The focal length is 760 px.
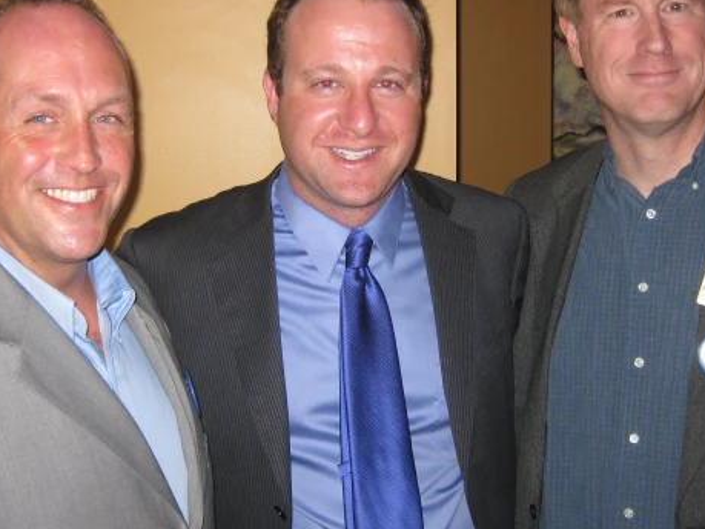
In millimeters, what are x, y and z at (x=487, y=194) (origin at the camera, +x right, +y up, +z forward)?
(364, 188, 2065)

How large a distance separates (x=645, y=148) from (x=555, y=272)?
1.18 feet

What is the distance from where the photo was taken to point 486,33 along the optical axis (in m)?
4.87

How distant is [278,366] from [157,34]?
4.04 ft

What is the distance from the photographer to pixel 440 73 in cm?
240

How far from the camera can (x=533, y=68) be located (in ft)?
16.1

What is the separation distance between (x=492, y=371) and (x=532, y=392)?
13cm

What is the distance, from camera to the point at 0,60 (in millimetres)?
1333

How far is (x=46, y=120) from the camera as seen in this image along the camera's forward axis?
4.47 ft

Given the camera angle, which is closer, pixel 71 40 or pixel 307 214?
pixel 71 40

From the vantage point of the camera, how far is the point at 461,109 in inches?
189

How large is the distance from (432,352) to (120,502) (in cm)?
81

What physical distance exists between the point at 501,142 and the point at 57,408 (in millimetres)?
4142

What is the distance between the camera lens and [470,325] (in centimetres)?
181

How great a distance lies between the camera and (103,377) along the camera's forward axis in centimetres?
138

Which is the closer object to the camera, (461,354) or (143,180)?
(461,354)

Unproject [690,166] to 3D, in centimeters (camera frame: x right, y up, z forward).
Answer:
(79, 23, 180)

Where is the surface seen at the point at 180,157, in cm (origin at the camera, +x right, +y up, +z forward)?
(-55, 34, 241)

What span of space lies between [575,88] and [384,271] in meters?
3.57

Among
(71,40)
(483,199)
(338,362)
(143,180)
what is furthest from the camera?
(143,180)

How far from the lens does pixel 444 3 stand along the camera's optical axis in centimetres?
235

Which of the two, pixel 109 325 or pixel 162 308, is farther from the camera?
pixel 162 308

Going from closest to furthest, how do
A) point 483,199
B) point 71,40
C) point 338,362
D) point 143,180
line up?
point 71,40 < point 338,362 < point 483,199 < point 143,180
